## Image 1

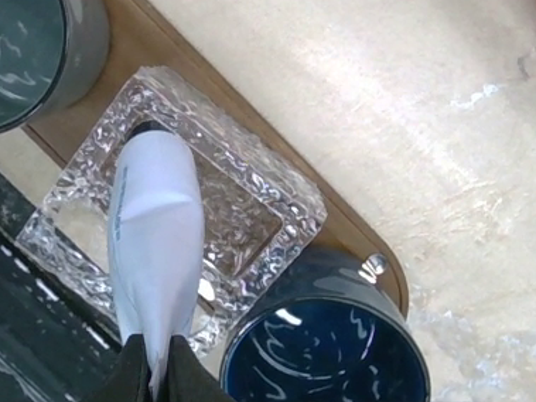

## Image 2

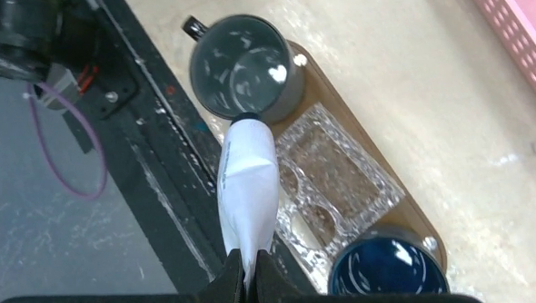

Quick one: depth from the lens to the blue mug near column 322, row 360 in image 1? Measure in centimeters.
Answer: 34.2 centimetres.
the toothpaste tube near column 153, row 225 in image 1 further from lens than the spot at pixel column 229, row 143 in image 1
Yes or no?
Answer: No.
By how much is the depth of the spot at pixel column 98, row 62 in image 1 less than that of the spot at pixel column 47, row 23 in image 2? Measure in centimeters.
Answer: 9.5 centimetres.
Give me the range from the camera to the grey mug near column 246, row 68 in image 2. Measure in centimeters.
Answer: 35.7 centimetres.
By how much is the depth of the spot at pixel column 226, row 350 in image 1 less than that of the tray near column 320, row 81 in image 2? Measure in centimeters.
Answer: 13.8 centimetres.
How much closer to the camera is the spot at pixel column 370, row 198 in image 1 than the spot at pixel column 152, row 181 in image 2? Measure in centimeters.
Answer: 11.2 centimetres.
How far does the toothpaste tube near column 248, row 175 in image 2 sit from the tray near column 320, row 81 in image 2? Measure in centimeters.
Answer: 25.0 centimetres.
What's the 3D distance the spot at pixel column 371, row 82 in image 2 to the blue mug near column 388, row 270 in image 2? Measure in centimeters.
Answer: 19.3 centimetres.
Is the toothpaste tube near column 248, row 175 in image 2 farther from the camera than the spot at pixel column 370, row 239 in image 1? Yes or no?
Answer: No.
